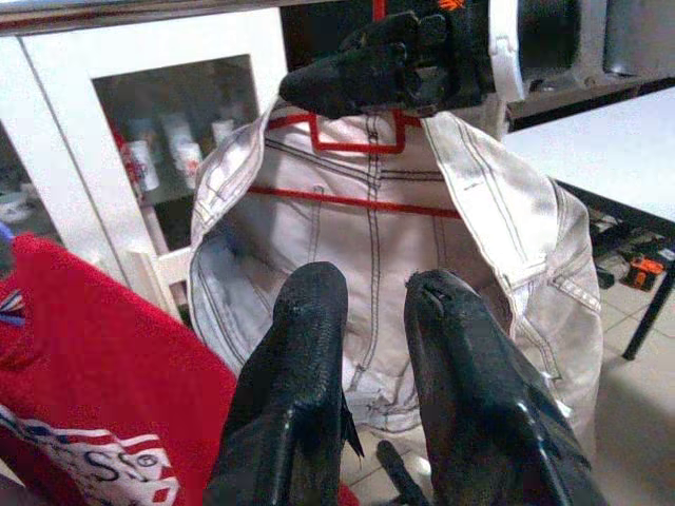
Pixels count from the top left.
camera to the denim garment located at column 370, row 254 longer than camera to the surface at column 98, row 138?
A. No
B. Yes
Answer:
A.
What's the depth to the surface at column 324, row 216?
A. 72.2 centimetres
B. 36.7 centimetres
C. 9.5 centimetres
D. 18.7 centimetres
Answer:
B.
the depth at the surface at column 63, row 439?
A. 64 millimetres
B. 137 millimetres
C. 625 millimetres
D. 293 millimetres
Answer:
D.
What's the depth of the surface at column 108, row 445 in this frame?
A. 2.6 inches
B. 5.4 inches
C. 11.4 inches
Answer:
C.
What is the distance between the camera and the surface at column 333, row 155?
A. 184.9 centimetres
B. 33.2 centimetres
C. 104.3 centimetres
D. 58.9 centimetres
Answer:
B.
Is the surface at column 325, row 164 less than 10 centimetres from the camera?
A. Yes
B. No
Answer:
B.
